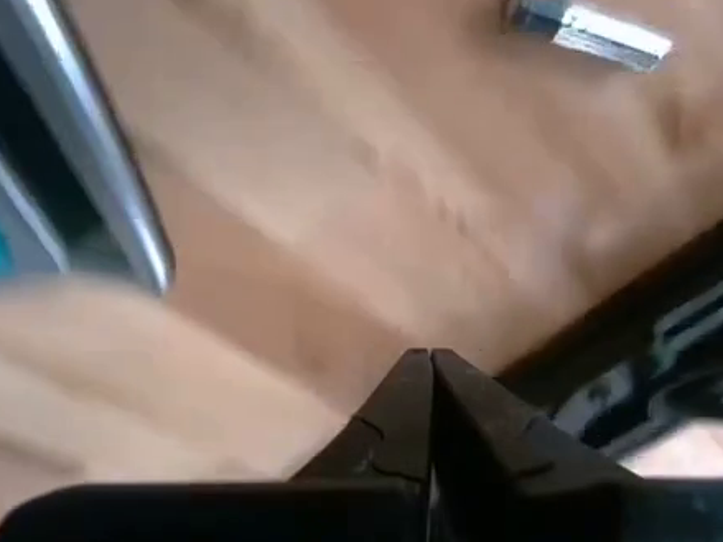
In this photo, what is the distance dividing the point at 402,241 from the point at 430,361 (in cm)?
8.4

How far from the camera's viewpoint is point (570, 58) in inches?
5.62

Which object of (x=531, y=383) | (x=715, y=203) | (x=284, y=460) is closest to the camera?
(x=715, y=203)

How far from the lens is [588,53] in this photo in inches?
5.60

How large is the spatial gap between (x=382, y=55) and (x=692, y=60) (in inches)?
3.48

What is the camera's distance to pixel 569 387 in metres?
0.213

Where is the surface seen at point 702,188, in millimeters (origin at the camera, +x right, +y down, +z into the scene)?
(116, -28, 175)

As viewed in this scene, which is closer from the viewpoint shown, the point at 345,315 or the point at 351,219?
the point at 351,219

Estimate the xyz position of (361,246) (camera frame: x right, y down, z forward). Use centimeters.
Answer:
(0.0, -0.8, 17.5)

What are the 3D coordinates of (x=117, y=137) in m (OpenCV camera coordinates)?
(-0.060, -0.033, 0.135)

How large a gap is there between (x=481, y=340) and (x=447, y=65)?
111 millimetres

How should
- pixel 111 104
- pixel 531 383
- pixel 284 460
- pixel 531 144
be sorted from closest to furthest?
pixel 111 104
pixel 531 144
pixel 531 383
pixel 284 460

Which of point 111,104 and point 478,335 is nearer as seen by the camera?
point 111,104

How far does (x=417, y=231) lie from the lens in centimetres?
17.4

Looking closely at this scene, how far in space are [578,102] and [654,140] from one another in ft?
0.103

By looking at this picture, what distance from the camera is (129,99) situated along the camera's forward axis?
13.7 cm

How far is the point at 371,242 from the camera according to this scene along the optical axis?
0.572 ft

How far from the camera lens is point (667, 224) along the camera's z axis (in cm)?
18.4

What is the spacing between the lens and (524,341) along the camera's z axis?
8.46 inches

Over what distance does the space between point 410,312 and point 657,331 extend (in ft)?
0.314

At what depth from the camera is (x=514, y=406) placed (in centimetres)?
7.6

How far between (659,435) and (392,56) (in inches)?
8.16

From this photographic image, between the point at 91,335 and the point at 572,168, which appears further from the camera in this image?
the point at 91,335
